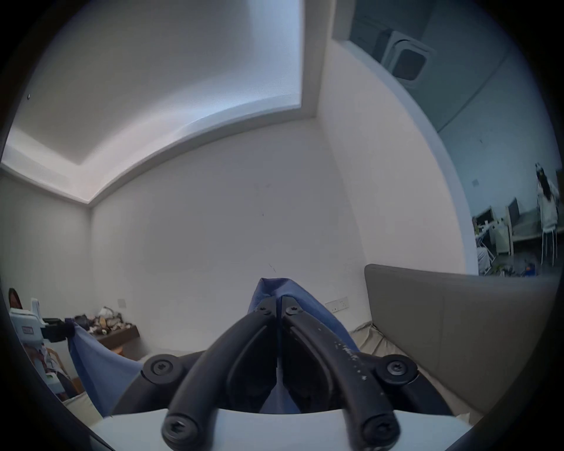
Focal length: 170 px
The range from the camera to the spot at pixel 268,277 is 114.5 centimetres.
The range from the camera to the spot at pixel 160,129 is 129.9 centimetres.
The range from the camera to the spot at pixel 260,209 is 122.5 centimetres.
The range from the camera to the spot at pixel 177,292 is 114.8 centimetres.
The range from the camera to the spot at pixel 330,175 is 124.3 centimetres.
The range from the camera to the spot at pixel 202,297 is 113.5 centimetres.
